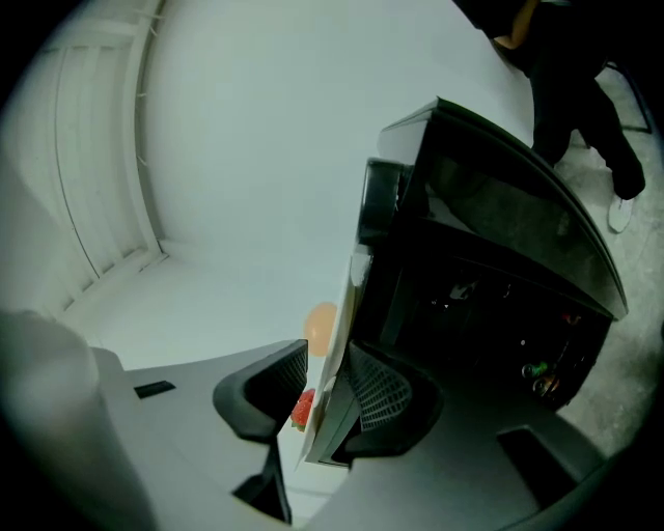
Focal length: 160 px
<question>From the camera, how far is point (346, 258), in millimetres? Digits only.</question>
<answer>844</answer>
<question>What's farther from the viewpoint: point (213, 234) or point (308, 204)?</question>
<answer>point (213, 234)</answer>
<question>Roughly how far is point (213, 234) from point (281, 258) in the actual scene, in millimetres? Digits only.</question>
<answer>504</answer>
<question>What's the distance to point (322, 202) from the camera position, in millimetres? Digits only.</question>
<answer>719</answer>
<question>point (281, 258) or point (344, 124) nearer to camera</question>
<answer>point (344, 124)</answer>
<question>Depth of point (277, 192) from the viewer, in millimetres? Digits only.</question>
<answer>714</answer>
